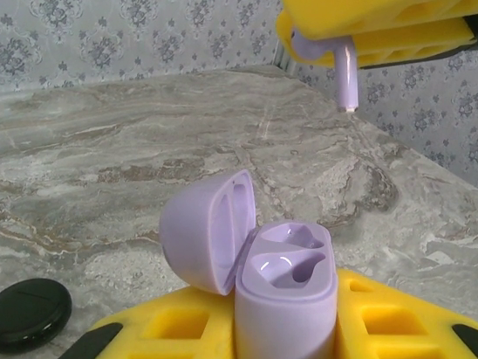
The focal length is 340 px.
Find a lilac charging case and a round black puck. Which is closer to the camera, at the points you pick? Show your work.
Lilac charging case: pixel (279, 265), depth ≈ 7.5 cm
Round black puck: pixel (35, 305), depth ≈ 22.5 cm
Comparison: 7.5 < 22.5
Closer: lilac charging case
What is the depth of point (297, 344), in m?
0.060
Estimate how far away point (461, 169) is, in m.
0.655
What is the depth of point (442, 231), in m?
0.448
